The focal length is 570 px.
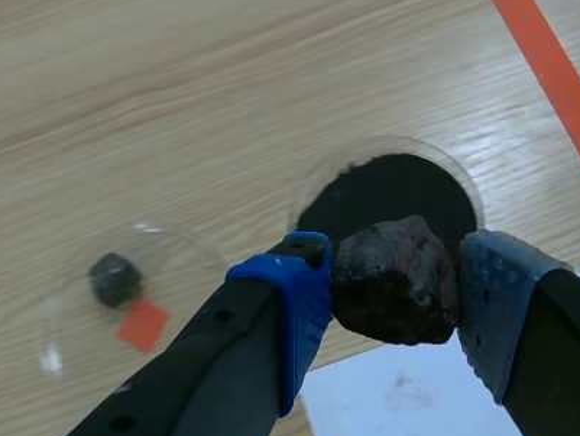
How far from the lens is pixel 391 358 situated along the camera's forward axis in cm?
23.9

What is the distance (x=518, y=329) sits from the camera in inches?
4.44

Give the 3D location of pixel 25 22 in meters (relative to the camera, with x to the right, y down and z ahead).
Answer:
(-0.154, -0.114, 0.357)

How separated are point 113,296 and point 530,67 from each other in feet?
0.758

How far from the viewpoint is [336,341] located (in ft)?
0.809

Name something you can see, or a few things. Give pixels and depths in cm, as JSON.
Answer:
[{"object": "mineral", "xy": [397, 280], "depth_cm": 12.6}]

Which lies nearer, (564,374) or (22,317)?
(564,374)

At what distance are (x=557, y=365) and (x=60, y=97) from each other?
0.996ft

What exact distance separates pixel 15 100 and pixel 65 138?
43 millimetres

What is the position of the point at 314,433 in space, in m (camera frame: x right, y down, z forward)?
(0.010, 0.090, 0.232)

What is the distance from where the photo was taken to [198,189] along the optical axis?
29.1 cm

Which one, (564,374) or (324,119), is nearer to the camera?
(564,374)

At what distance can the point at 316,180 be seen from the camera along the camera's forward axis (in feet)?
0.919

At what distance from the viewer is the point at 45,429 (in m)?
0.256

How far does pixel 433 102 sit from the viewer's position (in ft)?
0.941

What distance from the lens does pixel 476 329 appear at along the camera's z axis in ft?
0.427

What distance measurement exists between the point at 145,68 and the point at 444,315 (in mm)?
251

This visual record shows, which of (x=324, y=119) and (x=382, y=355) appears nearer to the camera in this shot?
(x=382, y=355)
